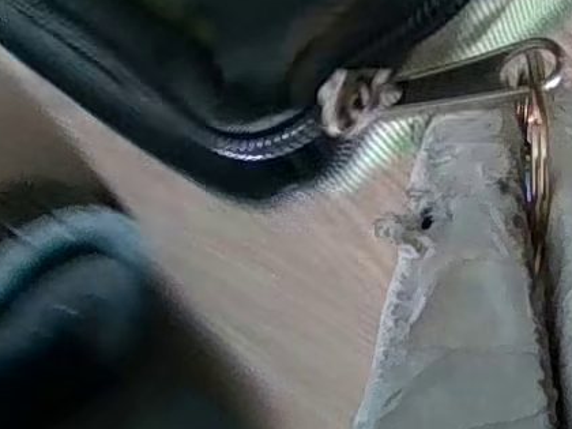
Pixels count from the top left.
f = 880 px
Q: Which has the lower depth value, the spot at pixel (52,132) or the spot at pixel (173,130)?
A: The spot at pixel (173,130)
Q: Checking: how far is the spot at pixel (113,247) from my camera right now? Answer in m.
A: 0.580 m
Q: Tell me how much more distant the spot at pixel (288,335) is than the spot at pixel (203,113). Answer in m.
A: 0.392 m
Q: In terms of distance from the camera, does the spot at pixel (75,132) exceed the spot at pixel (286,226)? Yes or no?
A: Yes
